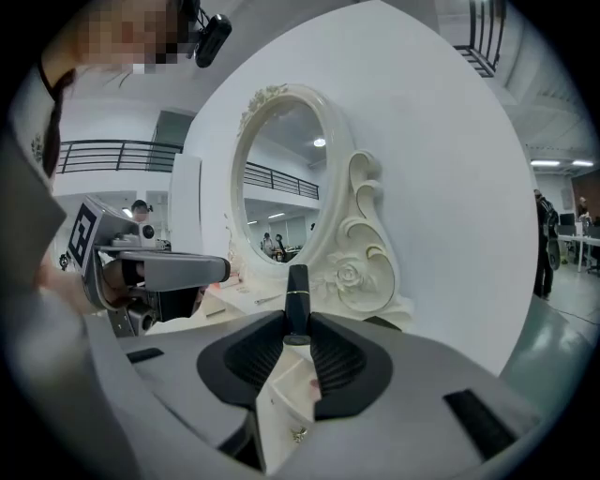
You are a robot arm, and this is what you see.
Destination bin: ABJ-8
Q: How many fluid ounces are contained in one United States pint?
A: One United States pint contains 16 US fluid ounces.
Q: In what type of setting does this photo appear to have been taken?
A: It appears to have been taken in a large indoor space with white walls and a railed upper level.
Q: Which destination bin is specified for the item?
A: Bin ABJ-8
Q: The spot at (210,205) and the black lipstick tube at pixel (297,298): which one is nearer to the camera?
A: black lipstick tube at pixel (297,298)
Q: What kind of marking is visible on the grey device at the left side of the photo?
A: It bears a square black-and-white marker pattern.
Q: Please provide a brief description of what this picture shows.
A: A gripper holds a small dark cylindrical object in front of an ornate white oval mirror, with another grey device and a partly visible person at the left.
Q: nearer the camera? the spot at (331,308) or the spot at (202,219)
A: spot at (331,308)
